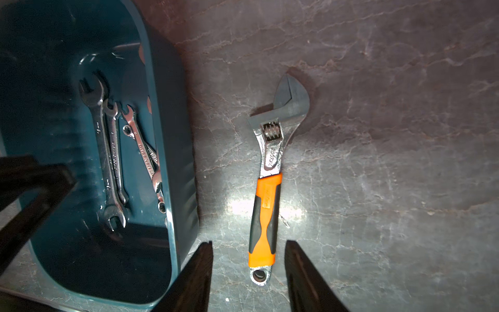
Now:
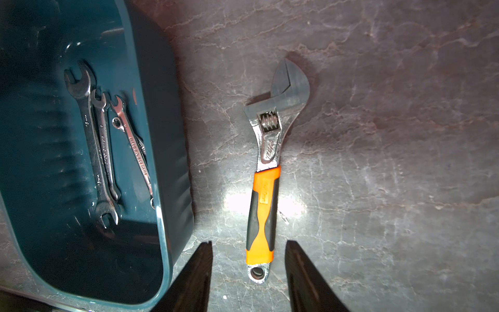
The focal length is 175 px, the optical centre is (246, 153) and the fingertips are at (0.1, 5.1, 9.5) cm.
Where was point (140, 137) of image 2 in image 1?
[149, 144]
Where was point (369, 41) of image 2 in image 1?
[363, 59]
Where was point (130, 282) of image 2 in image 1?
[136, 283]
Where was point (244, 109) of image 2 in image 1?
[248, 119]
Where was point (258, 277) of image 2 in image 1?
[260, 280]
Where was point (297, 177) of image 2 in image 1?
[298, 183]
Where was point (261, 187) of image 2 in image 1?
[264, 192]
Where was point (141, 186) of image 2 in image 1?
[148, 191]
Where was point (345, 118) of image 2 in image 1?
[343, 129]
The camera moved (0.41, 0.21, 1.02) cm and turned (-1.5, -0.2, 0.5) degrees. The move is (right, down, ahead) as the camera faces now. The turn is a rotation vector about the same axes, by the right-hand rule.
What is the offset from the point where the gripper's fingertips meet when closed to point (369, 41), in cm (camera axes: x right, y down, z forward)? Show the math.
Same point in image 1: (363, 59)
Lens distortion: small
Without the rotation = (363, 59) rotated by (1.5, 0.2, -0.5) degrees = (365, 52)
Shift in y = 52 - 41 = 11 px
Pixels from centre = 52 - 153 = -101 px
Depth = (focal length * move down - pixels from centre * move ahead) / shift = (175 * 0.21 - (-101) * 1.02) / 11 = (36.75 - (-103.02)) / 11 = 139.77 / 11 = 12.7 cm
Right of the camera: about 8.9 cm
Down from the camera: about -7.6 cm
Offset = (right, down, depth) - fingertips = (8.9, -7.6, 12.7) - (0.1, 5.1, 9.5) = (8.8, -12.7, 3.2) cm
Between the fingers? no
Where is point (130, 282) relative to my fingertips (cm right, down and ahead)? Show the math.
Same point in image 1: (136, 283)
Lens distortion: small, but non-square pixels can throw off triangulation
Depth: about 16.7 cm
Right of the camera: about -11.1 cm
Down from the camera: about 11.5 cm
Offset = (right, down, depth) - fingertips = (-11.1, 11.5, 16.7) - (0.1, 5.1, 9.5) = (-11.2, 6.4, 7.2) cm
Between the fingers? no
